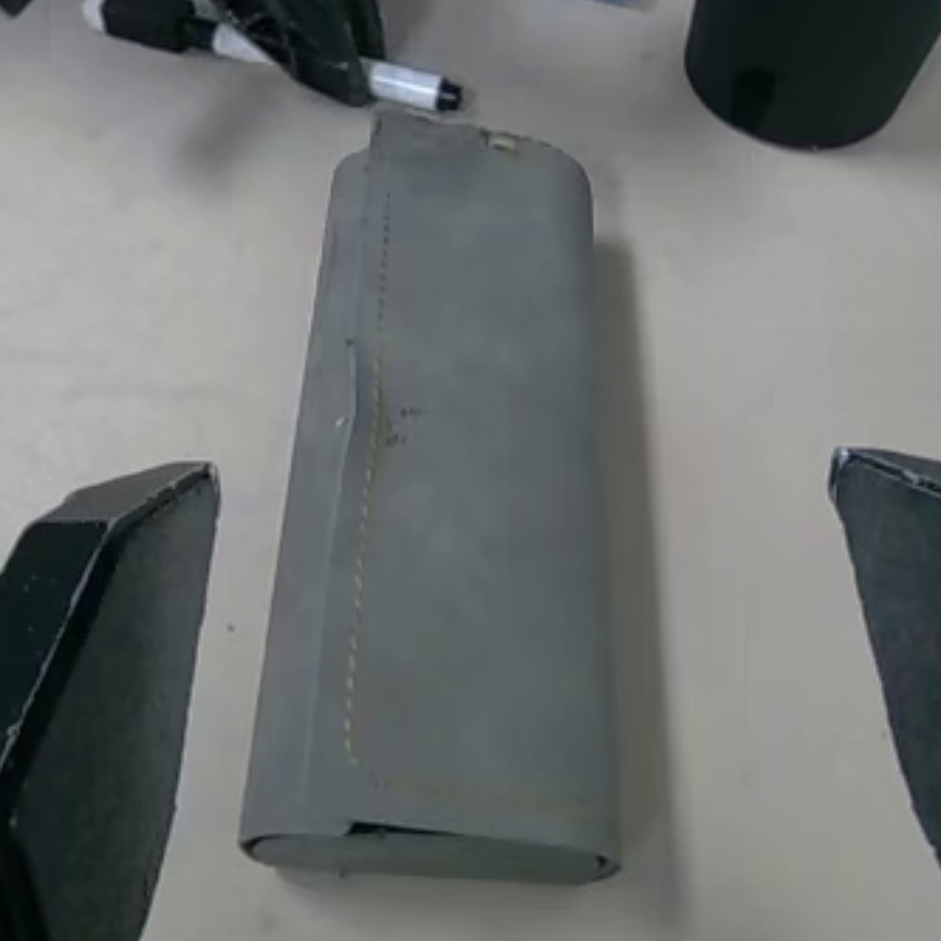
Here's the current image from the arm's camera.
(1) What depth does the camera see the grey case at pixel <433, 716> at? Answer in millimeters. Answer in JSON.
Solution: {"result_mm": 169}
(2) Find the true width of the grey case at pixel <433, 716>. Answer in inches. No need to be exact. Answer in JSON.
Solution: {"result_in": 2}
